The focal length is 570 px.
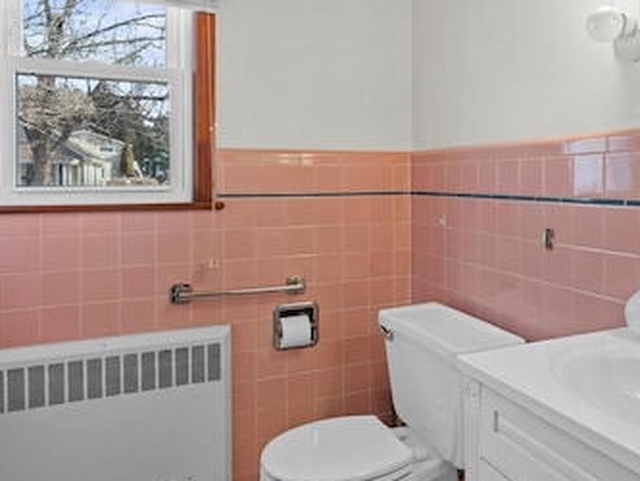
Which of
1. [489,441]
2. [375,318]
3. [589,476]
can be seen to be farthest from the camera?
[375,318]

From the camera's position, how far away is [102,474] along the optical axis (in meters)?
2.05

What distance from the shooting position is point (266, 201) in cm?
217

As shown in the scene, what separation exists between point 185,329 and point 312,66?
1055mm

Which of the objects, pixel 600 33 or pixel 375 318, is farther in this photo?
pixel 375 318

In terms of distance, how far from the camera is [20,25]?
77.7 inches

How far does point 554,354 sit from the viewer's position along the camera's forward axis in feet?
3.54

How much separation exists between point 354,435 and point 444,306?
20.2 inches

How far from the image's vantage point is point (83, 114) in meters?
2.05

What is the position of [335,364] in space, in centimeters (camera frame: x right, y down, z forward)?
(7, 47, 231)

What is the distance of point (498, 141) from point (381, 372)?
1.10 m

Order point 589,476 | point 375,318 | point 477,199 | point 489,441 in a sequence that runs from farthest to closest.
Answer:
1. point 375,318
2. point 477,199
3. point 489,441
4. point 589,476

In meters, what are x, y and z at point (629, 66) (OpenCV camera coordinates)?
(0.72, -0.40, 1.21)

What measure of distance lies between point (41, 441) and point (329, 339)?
37.6 inches

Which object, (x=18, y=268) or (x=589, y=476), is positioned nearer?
(x=589, y=476)

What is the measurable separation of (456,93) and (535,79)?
45 centimetres

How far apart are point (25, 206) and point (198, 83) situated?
2.20 ft

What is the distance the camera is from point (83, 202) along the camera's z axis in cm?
203

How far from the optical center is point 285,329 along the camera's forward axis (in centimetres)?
220

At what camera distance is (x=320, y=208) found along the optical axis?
2232 millimetres

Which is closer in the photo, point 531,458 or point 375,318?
point 531,458

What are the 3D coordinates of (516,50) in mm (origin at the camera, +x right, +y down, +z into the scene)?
(590, -569, 1604)

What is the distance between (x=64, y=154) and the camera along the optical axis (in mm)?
2033
